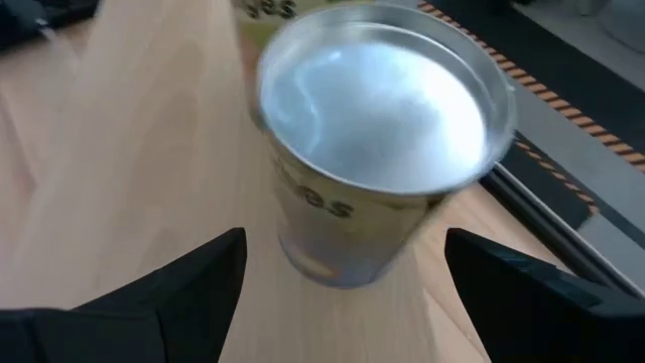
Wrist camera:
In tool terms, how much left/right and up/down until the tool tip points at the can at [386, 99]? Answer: That's 0.4 inches to the right and 1.8 inches up.
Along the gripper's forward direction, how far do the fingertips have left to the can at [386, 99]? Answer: The can at [386, 99] is 0.2 inches ahead.
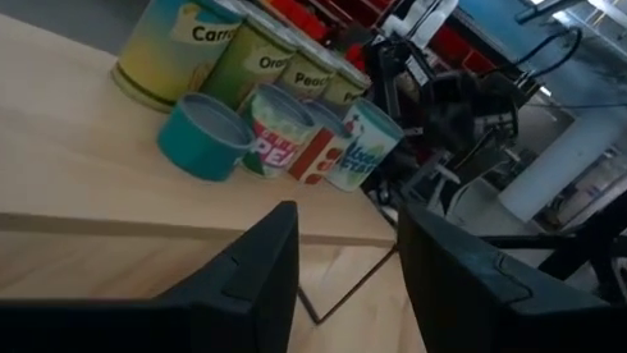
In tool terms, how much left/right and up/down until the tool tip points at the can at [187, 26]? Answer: That's 4.1 inches to the left and 1.6 inches up.
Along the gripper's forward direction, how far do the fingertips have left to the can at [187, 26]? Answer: The can at [187, 26] is 8.4 inches ahead.
